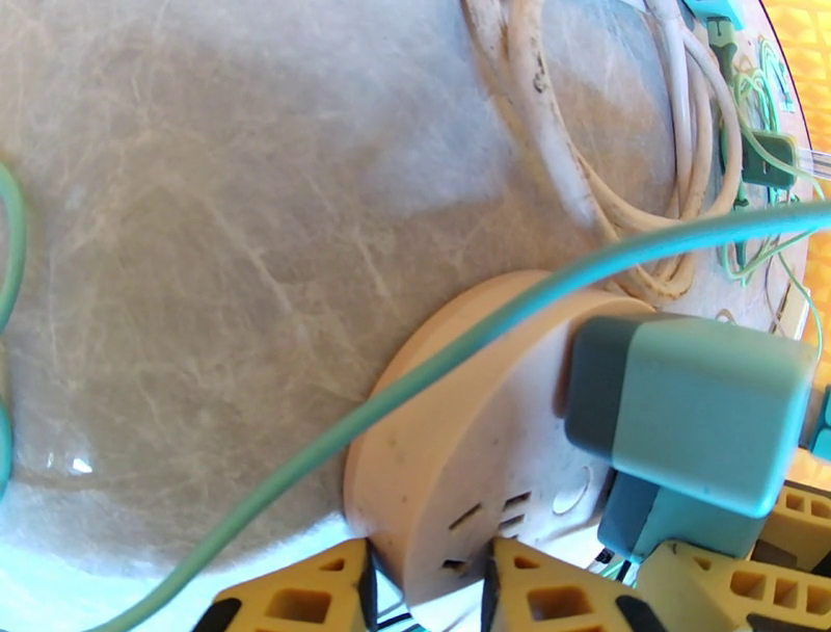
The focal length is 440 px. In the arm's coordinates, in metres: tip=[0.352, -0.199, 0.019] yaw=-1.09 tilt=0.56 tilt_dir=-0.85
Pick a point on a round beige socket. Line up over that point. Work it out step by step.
Round beige socket: at (466, 457)
Where the gripper would land: (431, 547)
Error right in the picture ≈ 0.001 m
Error up in the picture ≈ 0.030 m
Picture right, in the arm's axes = (cos(yaw), sin(yaw)) = (cos(-1.09), sin(-1.09)) = (0.462, -0.887)
Picture up, in the arm's axes = (-sin(yaw), cos(yaw)) = (0.887, 0.462)
Move = error right × picture right + error up × picture up = 0.001 × (0.462, -0.887) + 0.030 × (0.887, 0.462) = (0.027, 0.013) m
Target = tip + move = (0.352, -0.199) + (0.027, 0.013) = (0.379, -0.186) m
Distance to move = √(0.027² + 0.013²) = 0.030 m
Already lined up (within 0.02 m)? 0.030 ≥ 0.02, so no
